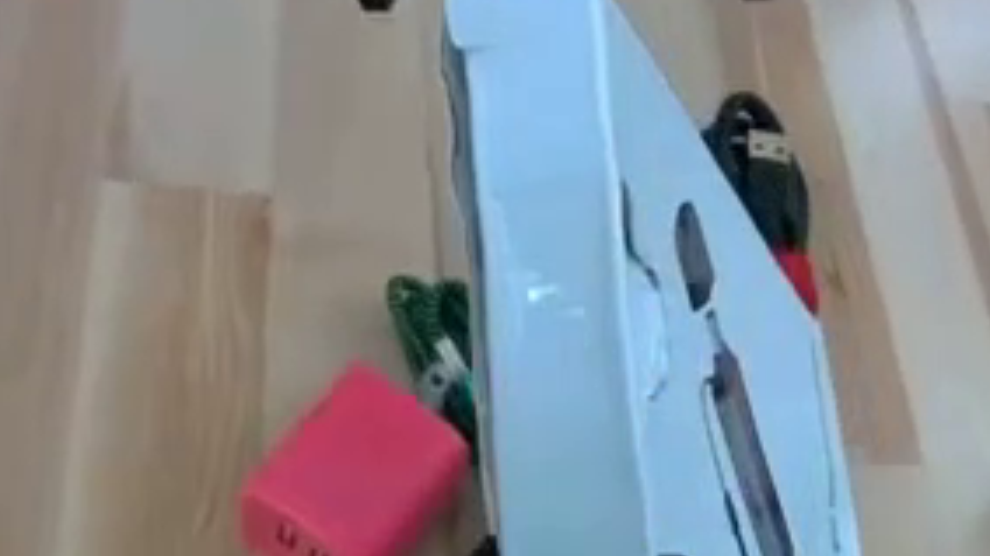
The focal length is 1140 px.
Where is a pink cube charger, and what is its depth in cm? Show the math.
Pixel: (351, 484)
Edge pixels: (287, 437), (416, 540)
Size in pixels = sqrt((416 - 287)^2 + (540 - 437)^2) = 165 px
Actual size: about 3.4 cm
Depth = focal length * actual size / size in pixels = 1140 * 3.4 / 165 = 23.5 cm
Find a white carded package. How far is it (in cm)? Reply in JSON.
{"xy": [708, 375], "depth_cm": 13.3}
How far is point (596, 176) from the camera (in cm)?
10.7
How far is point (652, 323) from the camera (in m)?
0.11
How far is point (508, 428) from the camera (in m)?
0.10
